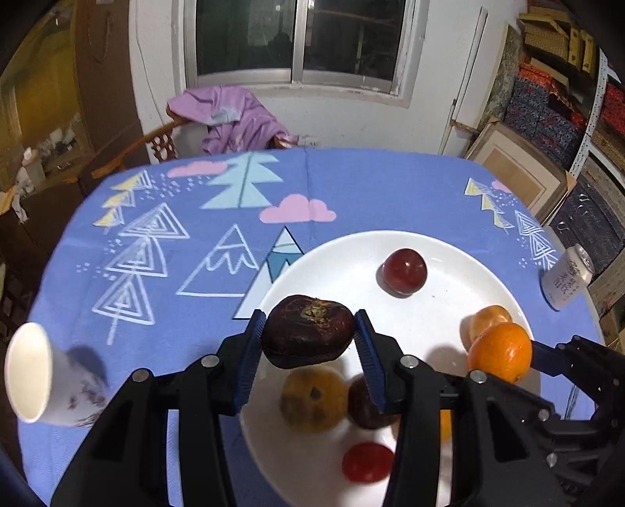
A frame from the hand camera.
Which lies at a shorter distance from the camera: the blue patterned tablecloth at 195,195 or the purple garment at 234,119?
blue patterned tablecloth
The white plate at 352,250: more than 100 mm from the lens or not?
Yes.
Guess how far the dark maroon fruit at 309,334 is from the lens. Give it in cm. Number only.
10.2
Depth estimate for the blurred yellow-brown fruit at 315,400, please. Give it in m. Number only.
0.118
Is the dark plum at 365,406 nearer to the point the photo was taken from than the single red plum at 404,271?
Yes.
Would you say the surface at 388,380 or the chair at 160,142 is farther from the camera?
chair at 160,142
